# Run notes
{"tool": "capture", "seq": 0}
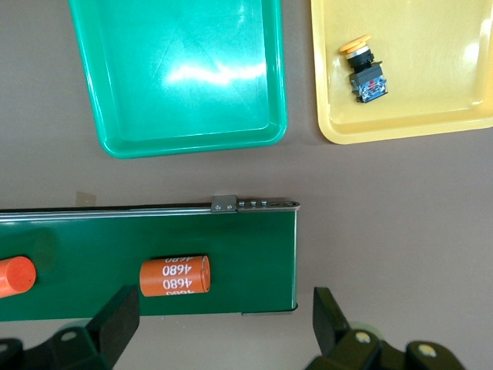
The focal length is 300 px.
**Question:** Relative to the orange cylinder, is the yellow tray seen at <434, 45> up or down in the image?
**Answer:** Up.

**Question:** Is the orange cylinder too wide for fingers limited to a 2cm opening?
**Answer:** Yes.

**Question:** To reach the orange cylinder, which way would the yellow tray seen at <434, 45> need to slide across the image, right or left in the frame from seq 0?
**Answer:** Left.

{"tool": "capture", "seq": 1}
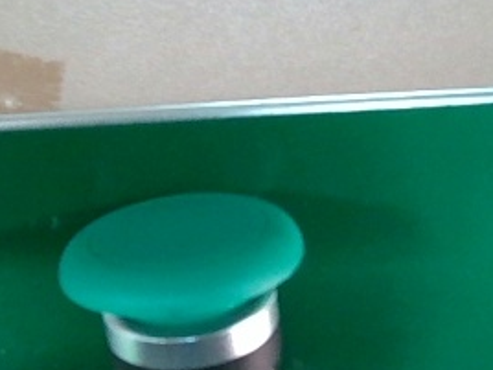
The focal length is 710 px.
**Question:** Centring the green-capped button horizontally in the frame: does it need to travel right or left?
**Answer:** Right.

